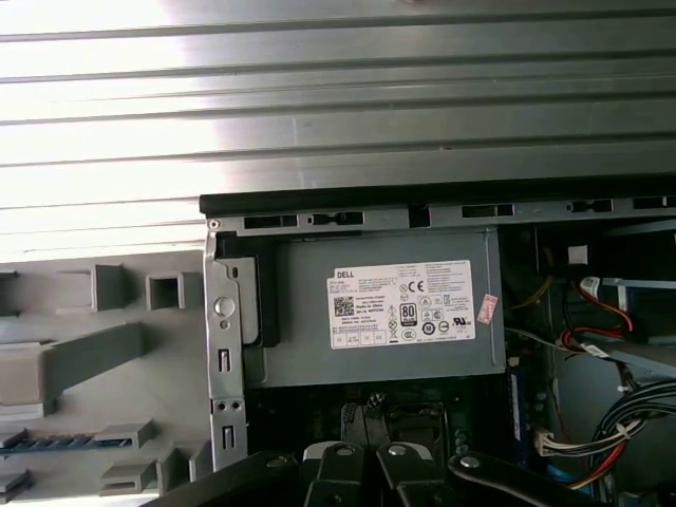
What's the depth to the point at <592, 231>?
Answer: Measured from the camera, the point at <592, 231> is 23 cm away.
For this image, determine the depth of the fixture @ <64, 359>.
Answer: The camera is separated from the fixture @ <64, 359> by 25 cm.
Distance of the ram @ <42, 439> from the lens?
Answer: The estimated depth of the ram @ <42, 439> from the camera is 36 cm.
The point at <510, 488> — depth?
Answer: Judging by eye, the point at <510, 488> is 9 cm from the camera.
